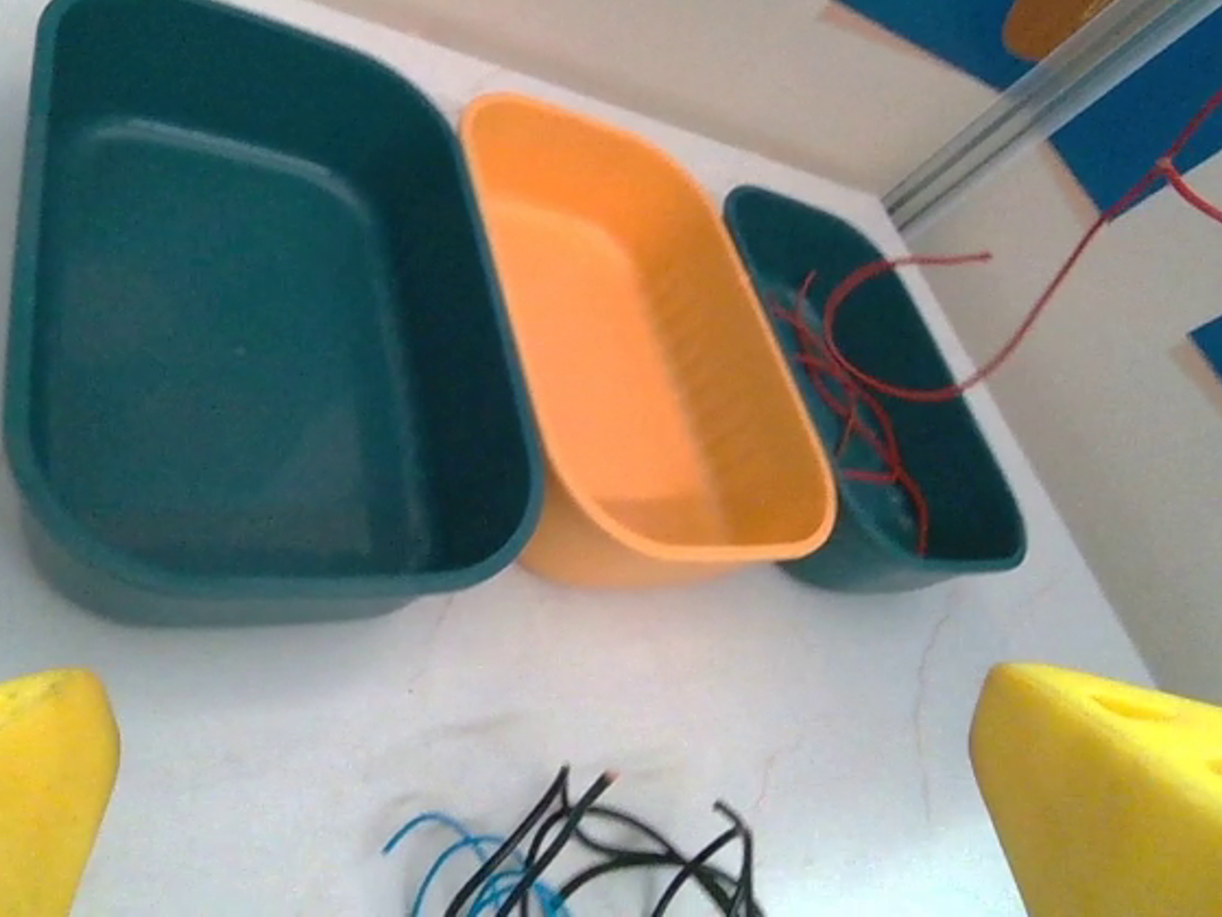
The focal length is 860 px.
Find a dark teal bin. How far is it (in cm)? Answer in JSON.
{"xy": [271, 424], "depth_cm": 32.3}
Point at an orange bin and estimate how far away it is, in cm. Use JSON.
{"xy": [688, 463], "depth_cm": 44.0}
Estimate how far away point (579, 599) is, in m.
0.361
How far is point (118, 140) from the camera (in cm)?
35.0
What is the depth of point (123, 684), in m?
0.253
